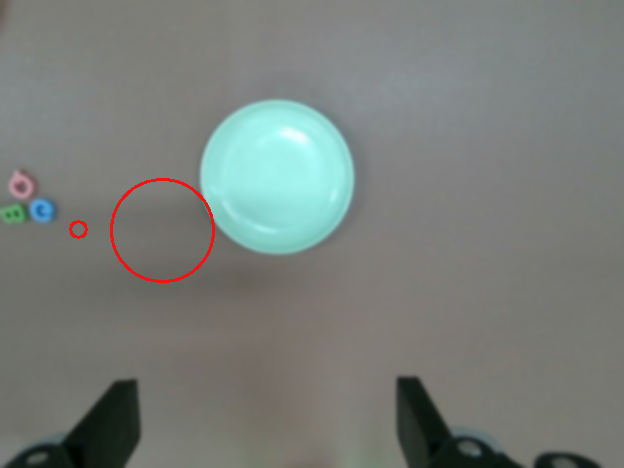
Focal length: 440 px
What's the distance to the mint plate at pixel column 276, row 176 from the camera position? 23.0 inches
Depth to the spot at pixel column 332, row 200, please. 23.0 inches
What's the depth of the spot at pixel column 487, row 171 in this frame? 23.2 inches
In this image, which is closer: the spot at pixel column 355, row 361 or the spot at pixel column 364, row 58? The spot at pixel column 364, row 58
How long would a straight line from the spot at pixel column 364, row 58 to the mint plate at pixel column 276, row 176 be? 7.5 inches
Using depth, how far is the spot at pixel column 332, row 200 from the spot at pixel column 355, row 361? 9.5 inches
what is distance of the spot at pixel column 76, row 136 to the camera 22.6 inches
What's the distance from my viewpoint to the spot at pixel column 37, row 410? 26.0 inches
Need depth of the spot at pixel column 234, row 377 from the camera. 25.6 inches
